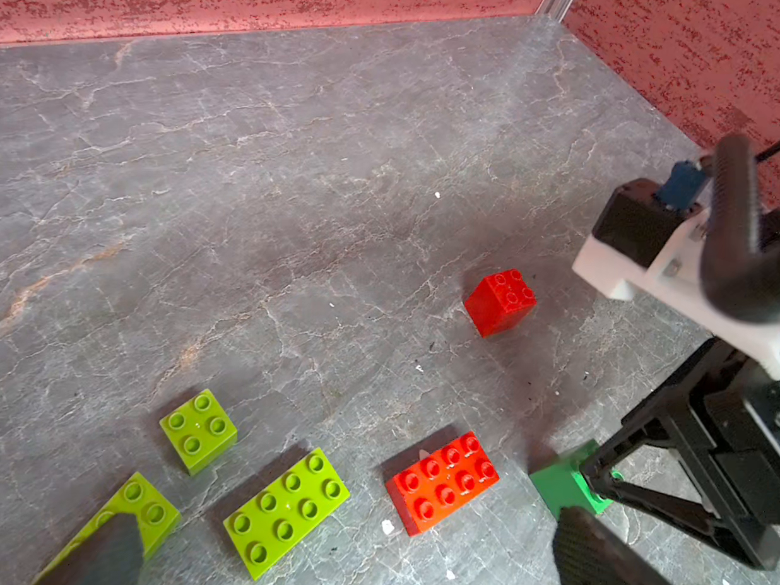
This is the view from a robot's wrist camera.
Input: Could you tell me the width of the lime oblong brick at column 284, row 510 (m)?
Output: 0.032 metres.
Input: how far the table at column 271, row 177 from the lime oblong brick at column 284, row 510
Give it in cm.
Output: 26.1 centimetres.
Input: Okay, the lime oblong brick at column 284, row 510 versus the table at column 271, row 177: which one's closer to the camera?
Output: The lime oblong brick.
